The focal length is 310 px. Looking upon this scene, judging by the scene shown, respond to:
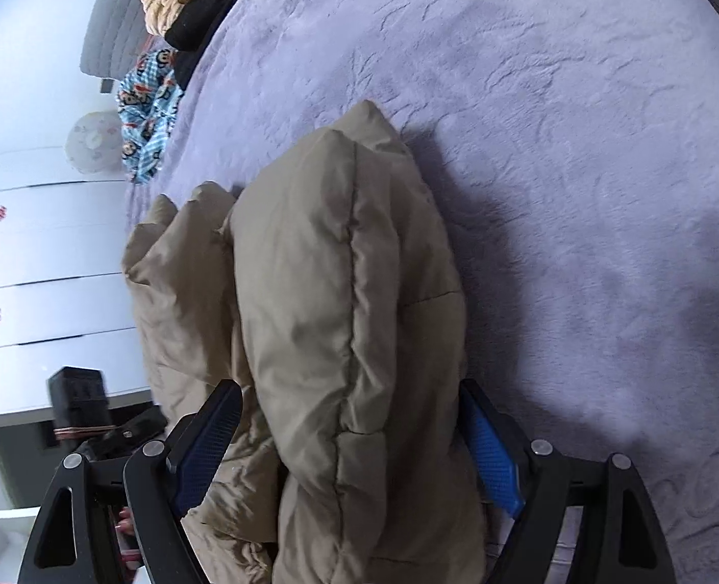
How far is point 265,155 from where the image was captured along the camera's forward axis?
251 mm

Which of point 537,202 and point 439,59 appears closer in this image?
point 537,202

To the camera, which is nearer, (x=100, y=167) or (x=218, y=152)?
(x=218, y=152)

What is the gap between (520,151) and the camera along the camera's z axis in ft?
0.323

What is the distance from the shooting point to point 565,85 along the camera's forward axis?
78 mm

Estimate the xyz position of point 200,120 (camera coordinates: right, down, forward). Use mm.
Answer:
(-255, -285, 409)

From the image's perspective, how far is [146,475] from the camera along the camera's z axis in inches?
2.17

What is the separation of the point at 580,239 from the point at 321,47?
0.218 meters

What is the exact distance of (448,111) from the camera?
0.119 m

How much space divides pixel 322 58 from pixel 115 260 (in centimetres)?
215.1

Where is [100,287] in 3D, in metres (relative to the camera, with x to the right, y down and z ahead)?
(-1.658, -0.046, 1.507)

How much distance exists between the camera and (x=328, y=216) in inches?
3.45

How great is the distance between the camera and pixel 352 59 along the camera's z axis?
0.527ft

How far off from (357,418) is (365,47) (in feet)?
0.655

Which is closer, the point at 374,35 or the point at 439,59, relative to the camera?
the point at 439,59

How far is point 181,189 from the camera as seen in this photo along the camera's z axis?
19.08 inches

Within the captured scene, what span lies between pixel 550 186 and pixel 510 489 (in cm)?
9.7

